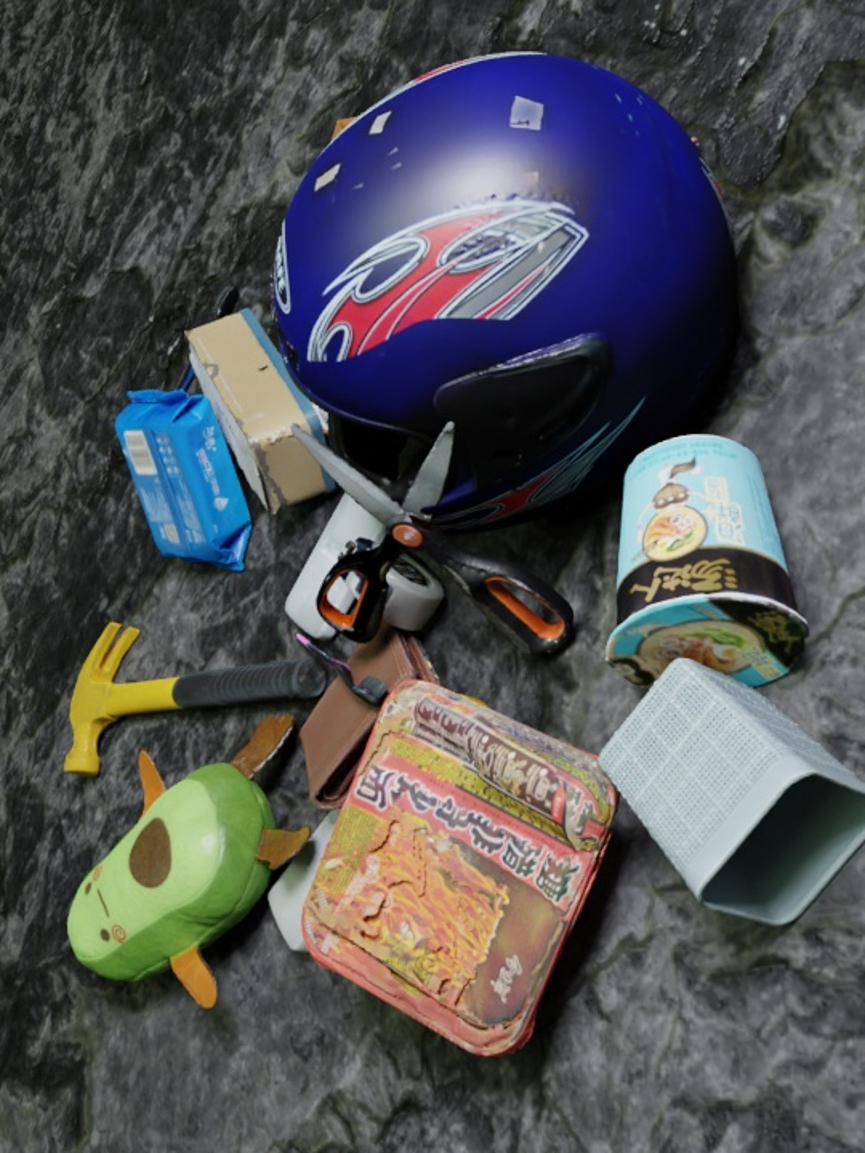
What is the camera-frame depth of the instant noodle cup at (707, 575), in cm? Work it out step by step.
Edge pixels: (715, 435), (715, 670)
True span parallel to the image plane ≈ 13.3 cm
Span in the image = 670 - 435 = 235 px
Focal length ≈ 1470 px
Depth = focal length · true span / span in the image = 1470 · 13.3 / 235 = 83.2 cm
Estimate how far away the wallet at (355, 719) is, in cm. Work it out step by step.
Edge pixels: (421, 646), (307, 786)
True span parallel to the image plane ≈ 12.5 cm
Span in the image = √((421 - 307)² + (786 - 646)²) = 181 px
Depth = focal length · true span / span in the image = 1470 · 12.5 / 181 = 101.5 cm
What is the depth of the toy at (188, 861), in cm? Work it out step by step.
Edge pixels: (264, 719), (142, 979)
True span parallel to the image plane ≈ 21.1 cm
Span in the image = √((264 - 142)² + (979 - 719)²) = 287 px
Depth = focal length · true span / span in the image = 1470 · 21.1 / 287 = 108.1 cm
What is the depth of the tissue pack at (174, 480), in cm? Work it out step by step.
Edge pixels: (159, 389), (219, 567)
True span parallel to the image plane ≈ 15.3 cm
Span in the image = √((219 - 159)² + (567 - 389)²) = 188 px
Depth = focal length · true span / span in the image = 1470 · 15.3 / 188 = 119.6 cm
